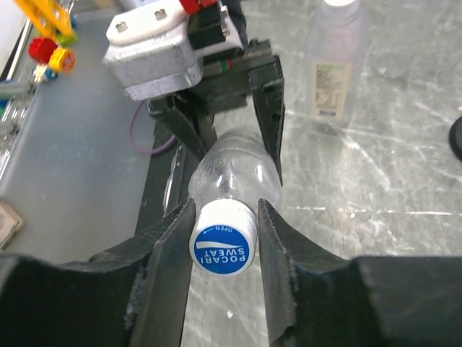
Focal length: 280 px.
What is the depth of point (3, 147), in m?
0.69
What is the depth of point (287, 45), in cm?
59.6
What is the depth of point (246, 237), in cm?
12.3
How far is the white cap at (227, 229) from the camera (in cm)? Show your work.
Real size ≈ 3.4 cm
Edge pixels: (213, 273), (237, 201)
Size in pixels = √((237 − 213)² + (273 − 201)²) = 76 px
Distance from the camera = focal length × real size ÷ size in pixels = 280 × 3.4 ÷ 76 = 12.5 cm
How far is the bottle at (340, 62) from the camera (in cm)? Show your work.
Real size ≈ 7.4 cm
Edge pixels: (307, 59), (363, 64)
Size in pixels = √((363 − 307)² + (64 − 59)²) = 56 px
Distance from the camera = focal length × real size ÷ size in pixels = 280 × 7.4 ÷ 56 = 37.0 cm
